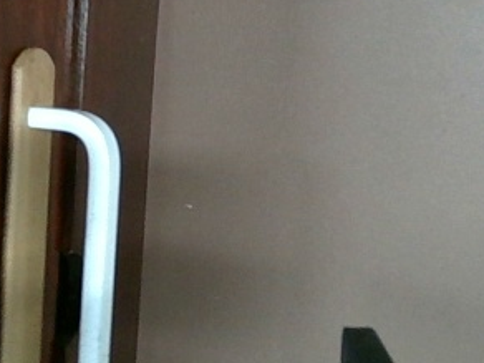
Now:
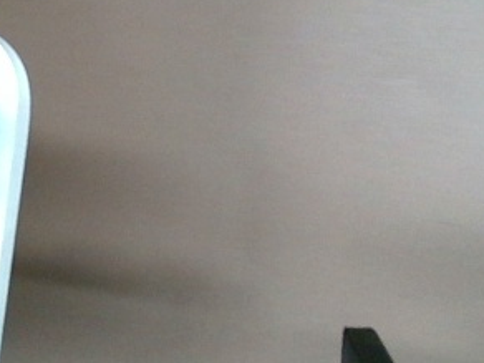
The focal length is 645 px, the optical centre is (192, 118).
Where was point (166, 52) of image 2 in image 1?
[388, 98]
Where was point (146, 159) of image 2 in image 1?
[378, 187]
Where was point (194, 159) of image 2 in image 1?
[419, 184]
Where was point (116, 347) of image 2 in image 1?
hidden
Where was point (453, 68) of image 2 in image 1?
out of view
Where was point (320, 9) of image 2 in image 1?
out of view
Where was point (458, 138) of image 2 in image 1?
out of view
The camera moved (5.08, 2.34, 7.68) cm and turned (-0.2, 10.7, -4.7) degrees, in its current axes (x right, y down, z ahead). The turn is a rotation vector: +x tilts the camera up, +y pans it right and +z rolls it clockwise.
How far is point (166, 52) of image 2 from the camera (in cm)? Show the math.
Match in image 1: (388, 98)
Lens distortion: small
Without the rotation = (388, 98) rotated by (0.2, -10.7, 4.7) degrees = (263, 107)
Parallax in x = 263 - 166 = 97 px
Pixels from centre = 263 - 192 = 71 px
Depth = (focal length · move right - pixels from centre · move ahead) / parallax = (645 · 5.08 - 71 · 7.68) / 97 = (3276.6 - 545.28) / 97 = 2731.32 / 97 = 28.2 cm
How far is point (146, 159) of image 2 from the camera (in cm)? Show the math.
Match in image 1: (378, 187)
Lens distortion: small
Without the rotation = (378, 187) rotated by (0.2, -10.7, 4.7) degrees = (247, 192)
Parallax in x = 247 - 146 = 101 px
Pixels from centre = 247 - 192 = 55 px
Depth = (focal length · move right - pixels from centre · move ahead) / parallax = (645 · 5.08 - 55 · 7.68) / 101 = (3276.6 - 422.4) / 101 = 2854.2 / 101 = 28.3 cm
